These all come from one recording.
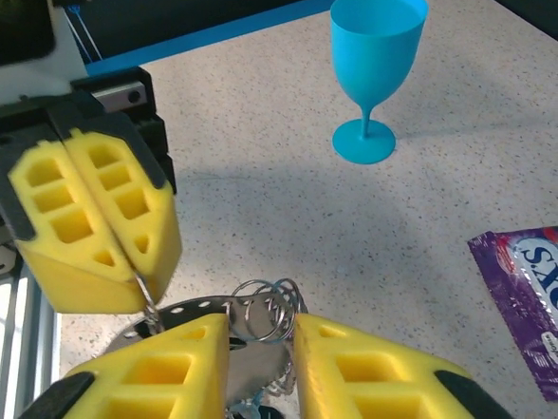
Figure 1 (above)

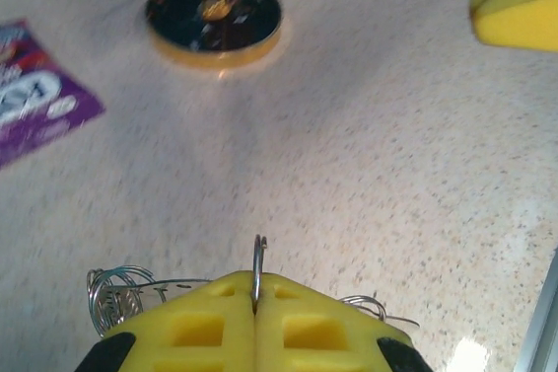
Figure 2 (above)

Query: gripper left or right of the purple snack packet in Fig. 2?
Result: Right.
